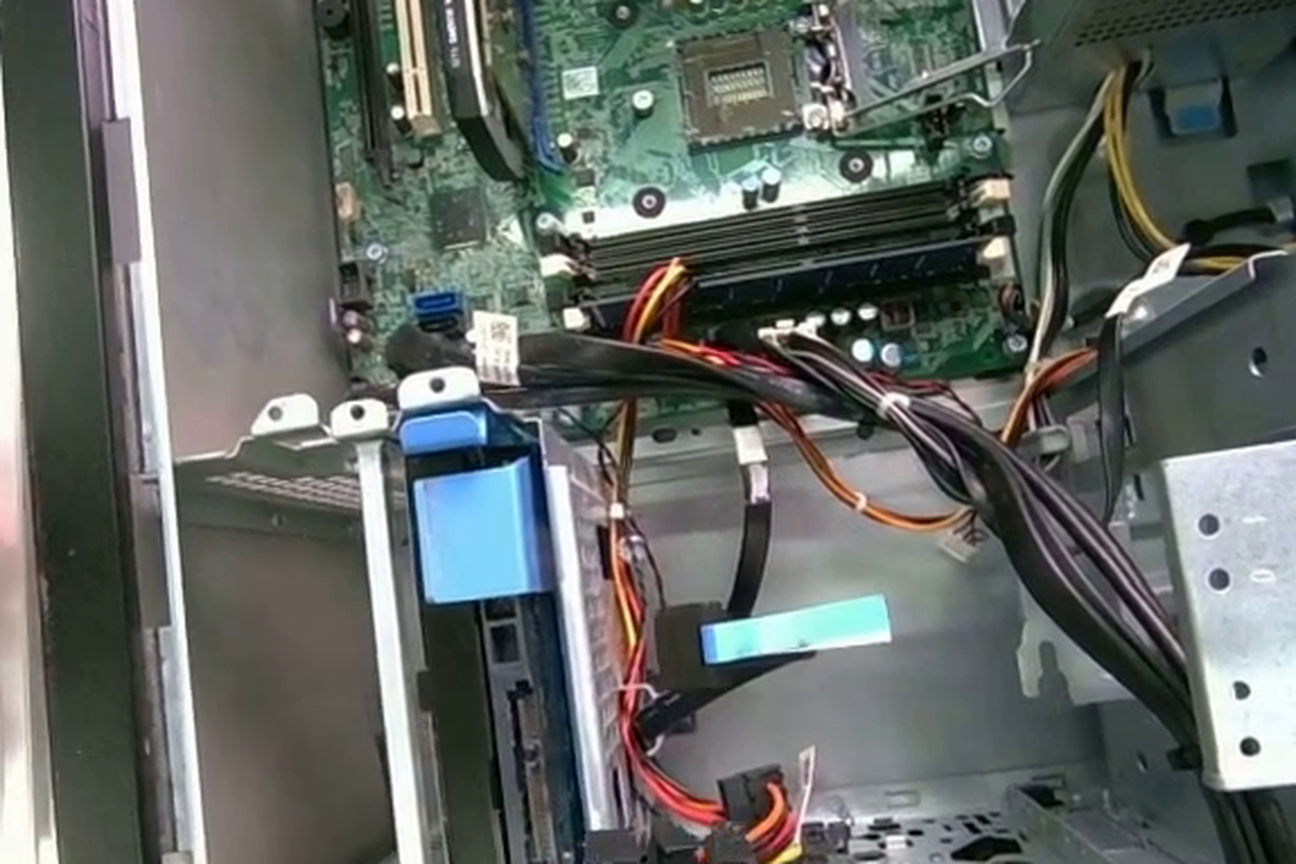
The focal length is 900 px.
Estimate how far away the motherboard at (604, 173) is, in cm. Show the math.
Real size ≈ 24.5 cm
Edges: (334, 176), (1004, 170)
Size in the image = sqrt((1004 - 334)^2 + (176 - 170)^2) = 670 px
Depth = focal length * real size / size in the image = 900 * 24.5 / 670 = 32.9 cm
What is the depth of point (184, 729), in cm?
17.6
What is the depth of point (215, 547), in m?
0.236
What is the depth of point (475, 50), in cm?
26.6
